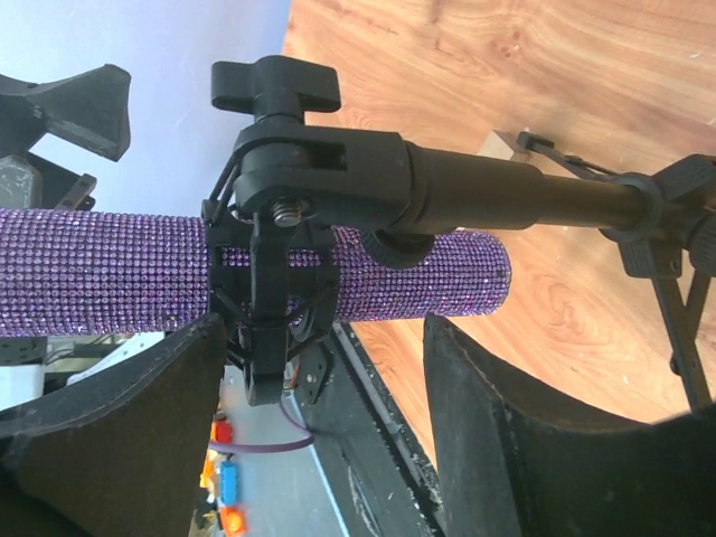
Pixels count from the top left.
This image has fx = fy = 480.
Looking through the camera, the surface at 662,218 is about 0.150 m away.
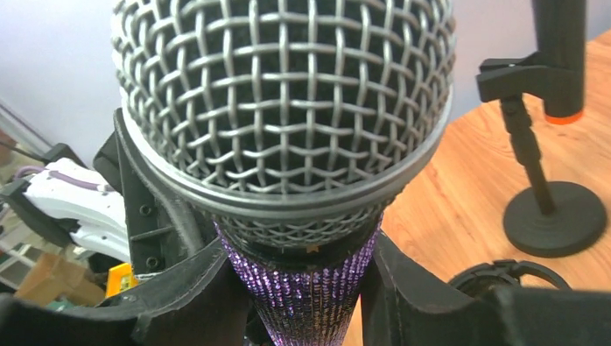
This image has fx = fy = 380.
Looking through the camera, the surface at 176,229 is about 0.204 m away.
